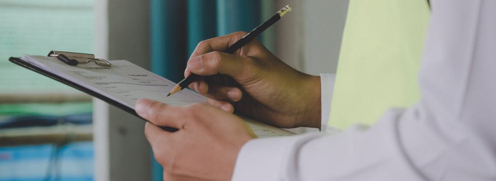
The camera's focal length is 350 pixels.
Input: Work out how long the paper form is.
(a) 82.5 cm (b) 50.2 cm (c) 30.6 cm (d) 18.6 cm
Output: (c) 30.6 cm
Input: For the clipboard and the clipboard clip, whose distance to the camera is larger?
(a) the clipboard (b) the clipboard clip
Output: (b) the clipboard clip
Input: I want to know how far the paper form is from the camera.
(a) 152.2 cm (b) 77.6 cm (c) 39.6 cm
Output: (c) 39.6 cm
